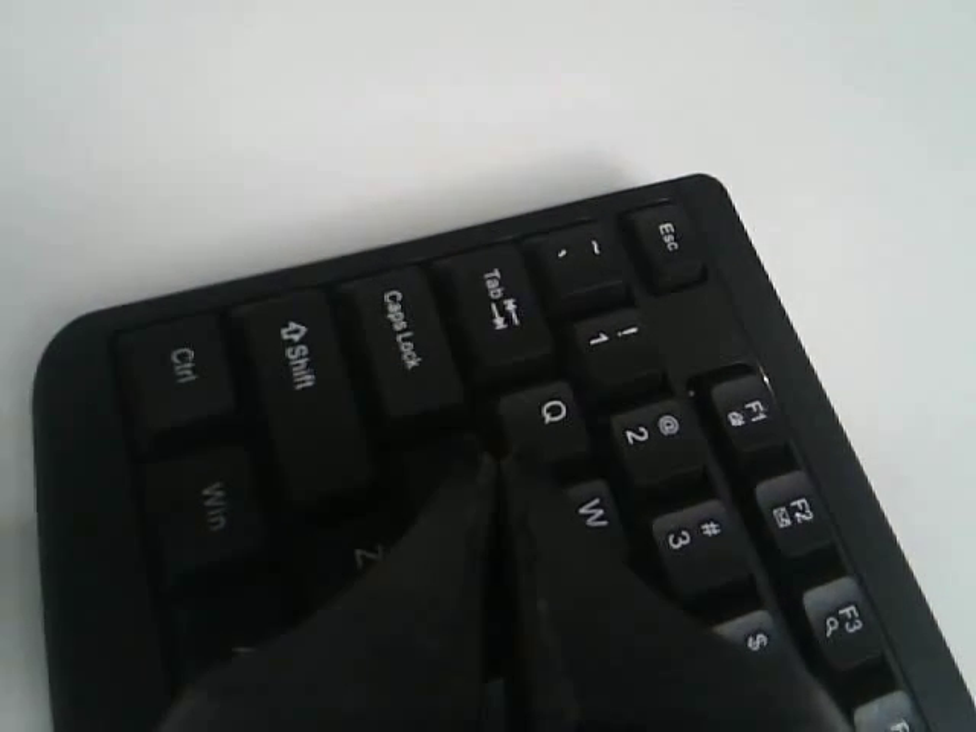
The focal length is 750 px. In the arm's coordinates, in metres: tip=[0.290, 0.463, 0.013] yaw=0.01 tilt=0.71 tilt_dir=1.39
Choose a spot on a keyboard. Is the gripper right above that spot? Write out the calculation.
Keyboard: at (380, 343)
Going straight down, the gripper lands at: (473, 554)
Error right in the picture ≈ -0.020 m
Error up in the picture ≈ 0.034 m
Picture right, in the arm's axes = (cos(yaw), sin(yaw)) = (cos(0.01), sin(0.01)) = (1.000, 0.010)
Picture up, in the arm's axes = (-sin(yaw), cos(yaw)) = (-0.010, 1.000)
Move = error right × picture right + error up × picture up = -0.020 × (1.000, 0.010) + 0.034 × (-0.010, 1.000) = (-0.020, 0.034) m
New position = tip + move = (0.290, 0.463) + (-0.020, 0.034) = (0.270, 0.497) m
Length of the move = √((-0.020)² + 0.034²) = 0.039 m
Lined up (within 0.02 m)? 0.039 ≥ 0.02, so no
